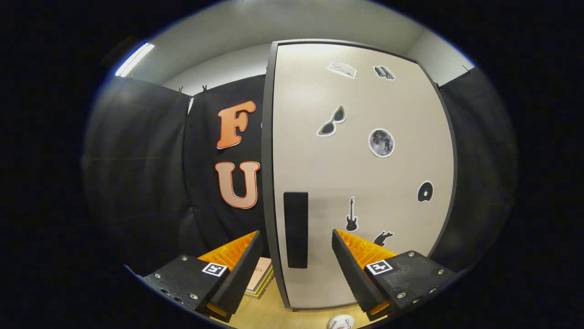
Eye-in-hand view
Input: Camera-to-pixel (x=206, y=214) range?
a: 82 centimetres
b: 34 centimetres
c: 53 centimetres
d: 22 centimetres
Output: a: 82 centimetres
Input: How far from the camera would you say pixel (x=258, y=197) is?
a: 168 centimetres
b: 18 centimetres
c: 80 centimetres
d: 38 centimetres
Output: c: 80 centimetres
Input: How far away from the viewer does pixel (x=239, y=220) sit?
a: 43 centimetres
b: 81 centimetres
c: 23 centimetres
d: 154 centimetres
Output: b: 81 centimetres
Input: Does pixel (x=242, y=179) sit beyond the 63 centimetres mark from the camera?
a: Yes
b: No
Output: a: Yes
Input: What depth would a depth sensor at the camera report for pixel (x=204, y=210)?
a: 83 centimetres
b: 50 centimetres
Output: a: 83 centimetres
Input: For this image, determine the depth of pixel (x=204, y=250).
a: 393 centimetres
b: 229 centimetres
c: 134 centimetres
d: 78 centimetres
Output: d: 78 centimetres
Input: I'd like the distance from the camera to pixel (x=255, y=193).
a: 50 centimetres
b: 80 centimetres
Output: b: 80 centimetres
